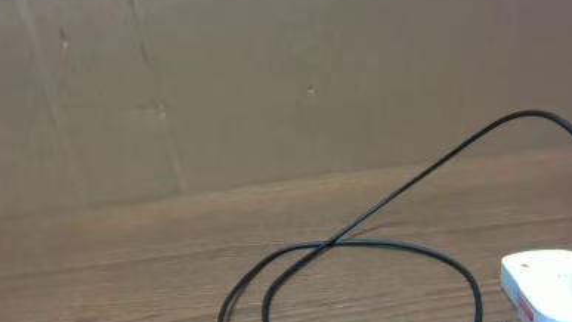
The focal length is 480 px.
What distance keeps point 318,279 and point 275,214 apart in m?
0.140

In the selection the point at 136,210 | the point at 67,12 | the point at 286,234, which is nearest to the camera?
the point at 286,234

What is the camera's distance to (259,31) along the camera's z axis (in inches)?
22.75

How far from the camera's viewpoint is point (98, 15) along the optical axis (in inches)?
22.52

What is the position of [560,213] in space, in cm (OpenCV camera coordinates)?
(25.6, 5.0, 46.8)

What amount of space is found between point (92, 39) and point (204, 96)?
154mm

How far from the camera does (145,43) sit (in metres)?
0.584

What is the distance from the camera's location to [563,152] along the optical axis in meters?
0.587

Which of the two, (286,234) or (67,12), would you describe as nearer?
(286,234)

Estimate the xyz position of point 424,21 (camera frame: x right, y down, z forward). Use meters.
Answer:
(0.156, -0.157, 0.571)

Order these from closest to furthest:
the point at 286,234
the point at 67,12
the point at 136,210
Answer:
the point at 286,234 < the point at 67,12 < the point at 136,210

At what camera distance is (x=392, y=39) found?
0.578 m

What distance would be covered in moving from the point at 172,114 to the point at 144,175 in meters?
0.097

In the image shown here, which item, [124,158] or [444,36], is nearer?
[444,36]

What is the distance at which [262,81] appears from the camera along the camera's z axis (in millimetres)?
598

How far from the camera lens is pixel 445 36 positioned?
576mm

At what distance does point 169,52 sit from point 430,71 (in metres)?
0.314

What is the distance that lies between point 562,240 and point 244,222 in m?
0.307

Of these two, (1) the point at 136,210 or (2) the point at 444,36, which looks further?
(1) the point at 136,210

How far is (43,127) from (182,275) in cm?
31.9

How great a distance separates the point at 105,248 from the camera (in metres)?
0.536

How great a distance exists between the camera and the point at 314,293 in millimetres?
407

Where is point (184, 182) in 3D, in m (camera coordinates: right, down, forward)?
(-0.140, 0.029, 0.646)
